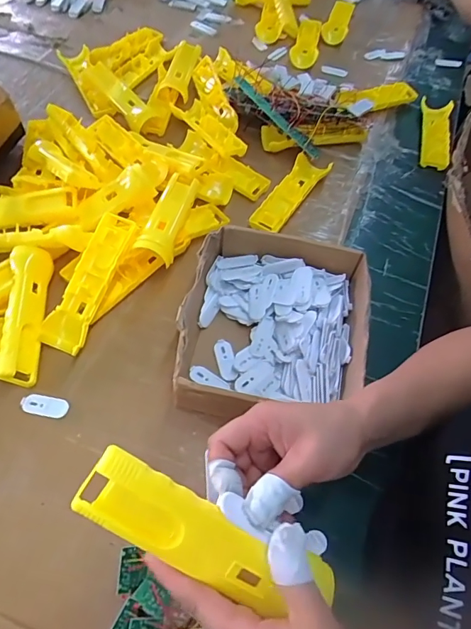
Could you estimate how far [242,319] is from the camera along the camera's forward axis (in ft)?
1.650

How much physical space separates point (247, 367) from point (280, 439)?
184 mm

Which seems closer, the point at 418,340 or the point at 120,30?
the point at 418,340

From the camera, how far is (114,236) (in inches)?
19.53

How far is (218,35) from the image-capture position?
2.818 feet

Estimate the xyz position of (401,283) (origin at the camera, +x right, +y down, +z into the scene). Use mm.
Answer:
(215, -40, 561)

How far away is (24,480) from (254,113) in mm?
585

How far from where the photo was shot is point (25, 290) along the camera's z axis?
484 mm

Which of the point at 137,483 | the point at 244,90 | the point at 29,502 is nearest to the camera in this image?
the point at 137,483

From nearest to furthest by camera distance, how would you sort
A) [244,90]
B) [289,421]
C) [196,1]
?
[289,421] < [244,90] < [196,1]

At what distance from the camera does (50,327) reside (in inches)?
18.86

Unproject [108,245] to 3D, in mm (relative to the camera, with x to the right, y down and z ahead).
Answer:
(-146, -79, 496)

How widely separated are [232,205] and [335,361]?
0.267 metres

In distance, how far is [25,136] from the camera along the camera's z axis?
658mm

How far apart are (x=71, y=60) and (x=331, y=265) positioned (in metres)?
0.603

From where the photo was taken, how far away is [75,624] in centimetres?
35.3

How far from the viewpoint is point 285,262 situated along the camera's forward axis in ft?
1.678

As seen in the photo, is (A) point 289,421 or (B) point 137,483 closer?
(B) point 137,483

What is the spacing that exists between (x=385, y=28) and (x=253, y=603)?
40.74 inches

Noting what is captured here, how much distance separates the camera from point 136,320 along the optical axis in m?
0.520

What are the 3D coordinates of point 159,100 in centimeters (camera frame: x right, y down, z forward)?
(-12.6, -35.4, 71.8)

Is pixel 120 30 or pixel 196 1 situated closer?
pixel 120 30

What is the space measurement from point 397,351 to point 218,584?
343mm
